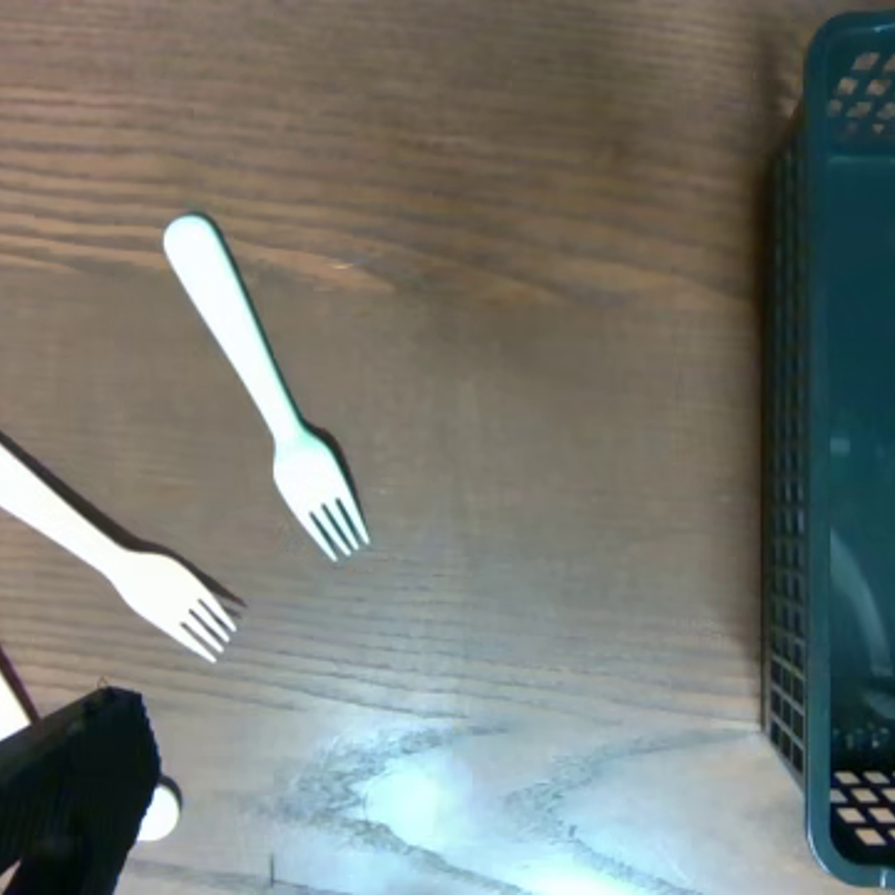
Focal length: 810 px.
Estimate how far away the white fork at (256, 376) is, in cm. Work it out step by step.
True size ~ 16.2 cm
Opposite edges: (175, 219), (350, 555)
Apparent size = sqrt((350 - 175)**2 + (555 - 219)**2) = 379 px
Depth = focal length * true size / apparent size = 810 * 16.2 / 379 = 34.6 cm
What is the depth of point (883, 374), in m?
0.354
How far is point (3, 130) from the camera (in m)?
0.348
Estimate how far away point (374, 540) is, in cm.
34.5
